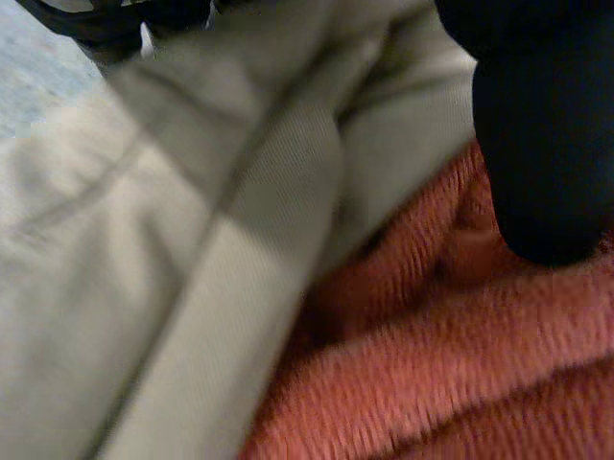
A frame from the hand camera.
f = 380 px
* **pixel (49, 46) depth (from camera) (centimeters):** 38.2
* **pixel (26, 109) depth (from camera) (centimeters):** 38.6
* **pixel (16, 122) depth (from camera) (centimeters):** 38.4
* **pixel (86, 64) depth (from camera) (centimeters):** 40.1
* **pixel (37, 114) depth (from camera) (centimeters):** 39.1
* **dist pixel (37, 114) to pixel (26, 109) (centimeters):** 1.0
